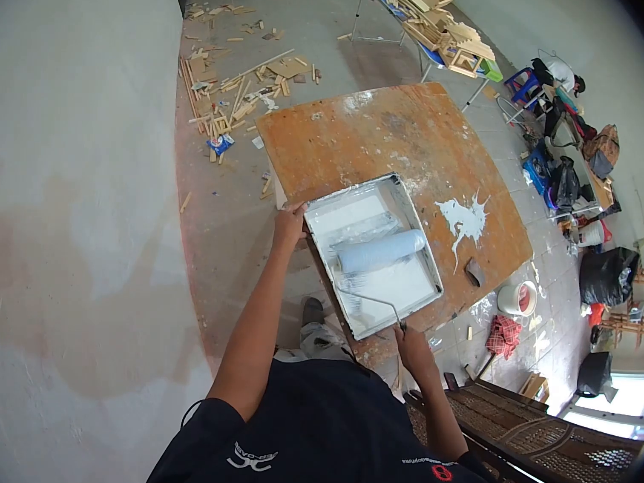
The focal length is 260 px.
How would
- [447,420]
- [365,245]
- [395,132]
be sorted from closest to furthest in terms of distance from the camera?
[447,420], [365,245], [395,132]

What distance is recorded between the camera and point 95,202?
576mm

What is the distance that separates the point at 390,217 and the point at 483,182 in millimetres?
428

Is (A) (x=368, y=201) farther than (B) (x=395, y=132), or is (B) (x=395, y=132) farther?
(B) (x=395, y=132)

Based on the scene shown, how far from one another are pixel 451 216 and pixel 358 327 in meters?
0.44

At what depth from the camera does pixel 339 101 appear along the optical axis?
785mm

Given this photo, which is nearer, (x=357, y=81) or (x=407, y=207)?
(x=407, y=207)

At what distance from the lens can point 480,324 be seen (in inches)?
59.71

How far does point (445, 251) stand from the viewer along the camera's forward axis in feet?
2.36

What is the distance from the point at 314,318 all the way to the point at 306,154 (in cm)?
93.4

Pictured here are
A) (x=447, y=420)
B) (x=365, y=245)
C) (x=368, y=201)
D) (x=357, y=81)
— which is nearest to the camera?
(x=447, y=420)

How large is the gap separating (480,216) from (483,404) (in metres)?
1.04

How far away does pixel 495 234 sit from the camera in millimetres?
756

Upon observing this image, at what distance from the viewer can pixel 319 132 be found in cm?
74.8

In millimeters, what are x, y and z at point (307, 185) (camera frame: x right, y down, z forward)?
(-38, -152, 699)

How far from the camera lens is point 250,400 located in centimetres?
27.9

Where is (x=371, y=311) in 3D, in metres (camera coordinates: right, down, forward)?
(0.124, 0.173, 0.623)

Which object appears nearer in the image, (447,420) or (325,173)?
(447,420)

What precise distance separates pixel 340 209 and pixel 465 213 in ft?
1.39

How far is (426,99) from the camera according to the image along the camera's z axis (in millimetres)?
838

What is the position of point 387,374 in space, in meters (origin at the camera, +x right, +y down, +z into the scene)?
(0.391, 0.764, 1.333)

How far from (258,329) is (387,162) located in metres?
0.61

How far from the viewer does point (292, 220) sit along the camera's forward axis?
0.54 metres
